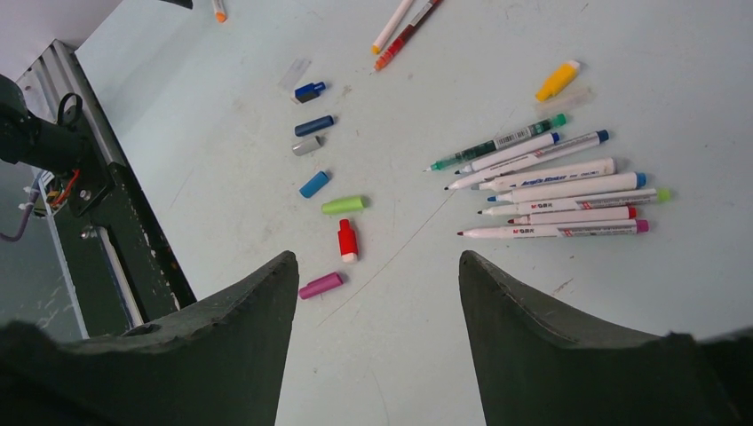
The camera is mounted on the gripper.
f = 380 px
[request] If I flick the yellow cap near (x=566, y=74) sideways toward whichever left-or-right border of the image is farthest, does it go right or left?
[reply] Left
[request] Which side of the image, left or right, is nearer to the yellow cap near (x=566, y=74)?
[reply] Right
